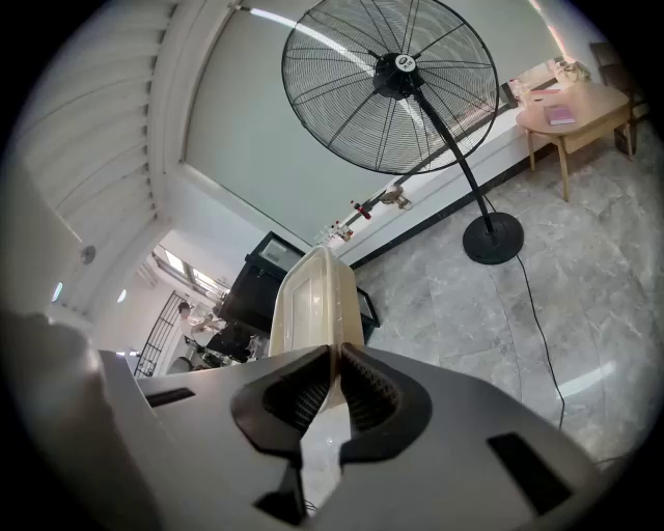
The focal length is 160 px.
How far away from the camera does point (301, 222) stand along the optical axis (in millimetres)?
1973

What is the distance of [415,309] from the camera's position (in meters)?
1.103

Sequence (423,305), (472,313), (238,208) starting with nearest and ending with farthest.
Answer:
1. (472,313)
2. (423,305)
3. (238,208)

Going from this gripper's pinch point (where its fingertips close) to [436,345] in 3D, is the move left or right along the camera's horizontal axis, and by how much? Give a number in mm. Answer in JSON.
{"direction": "right", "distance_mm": 649}

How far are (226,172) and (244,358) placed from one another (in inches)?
120.28

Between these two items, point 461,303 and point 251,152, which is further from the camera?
point 251,152

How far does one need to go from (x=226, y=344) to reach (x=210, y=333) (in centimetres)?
37.6

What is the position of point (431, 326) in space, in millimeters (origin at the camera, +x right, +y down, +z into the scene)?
(653, 395, 938)

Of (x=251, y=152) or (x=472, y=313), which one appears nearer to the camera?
(x=472, y=313)

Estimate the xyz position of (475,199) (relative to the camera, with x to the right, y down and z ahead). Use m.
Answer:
(1.252, -0.607, 1.058)

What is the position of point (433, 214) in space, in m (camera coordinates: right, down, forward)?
(0.913, -0.499, 1.284)

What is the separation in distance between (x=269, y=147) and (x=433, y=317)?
2083 mm

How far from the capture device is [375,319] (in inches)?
49.81

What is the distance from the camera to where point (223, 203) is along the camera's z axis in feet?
5.460

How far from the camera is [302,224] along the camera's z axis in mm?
1999

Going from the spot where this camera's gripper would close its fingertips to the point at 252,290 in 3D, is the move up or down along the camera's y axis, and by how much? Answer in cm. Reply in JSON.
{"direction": "down", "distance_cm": 9.3}

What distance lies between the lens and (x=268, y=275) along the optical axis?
1.007 meters

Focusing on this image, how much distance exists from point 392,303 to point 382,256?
63.5 cm

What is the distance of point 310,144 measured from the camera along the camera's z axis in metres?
1.251

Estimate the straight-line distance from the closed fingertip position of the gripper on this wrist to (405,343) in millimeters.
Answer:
1157

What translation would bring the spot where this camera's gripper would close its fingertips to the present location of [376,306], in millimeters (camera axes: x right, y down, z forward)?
(400, 313, 1340)

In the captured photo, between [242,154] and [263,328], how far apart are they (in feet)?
5.860

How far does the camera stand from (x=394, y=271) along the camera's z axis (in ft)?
4.891

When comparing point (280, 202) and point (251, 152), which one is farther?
point (280, 202)

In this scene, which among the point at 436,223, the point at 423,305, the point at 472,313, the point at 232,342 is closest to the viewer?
the point at 472,313

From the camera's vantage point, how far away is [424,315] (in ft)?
3.325

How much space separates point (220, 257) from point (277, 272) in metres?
2.447
